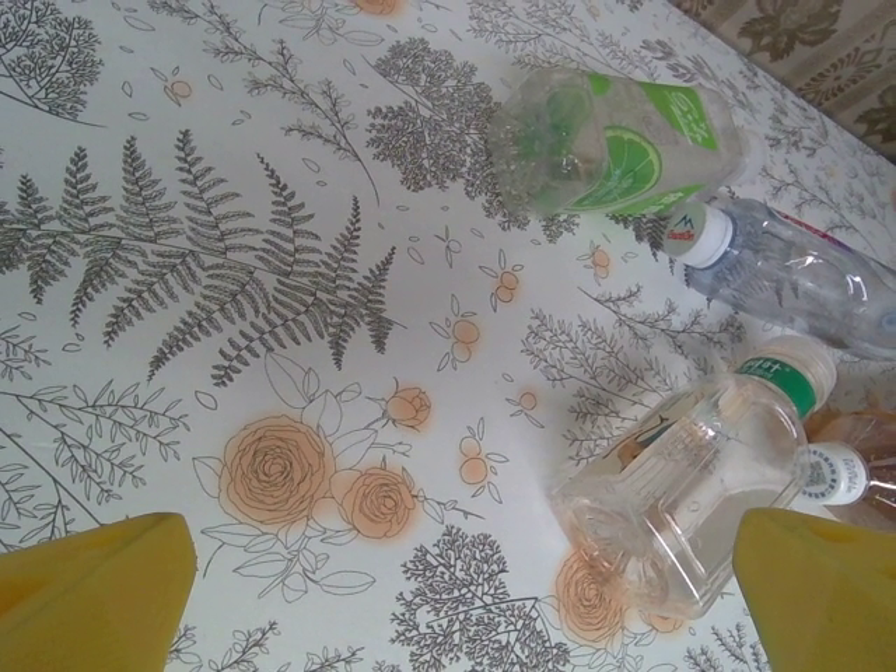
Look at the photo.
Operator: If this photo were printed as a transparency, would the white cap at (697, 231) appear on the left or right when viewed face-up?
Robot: right
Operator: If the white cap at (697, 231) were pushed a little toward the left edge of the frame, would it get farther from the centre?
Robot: no
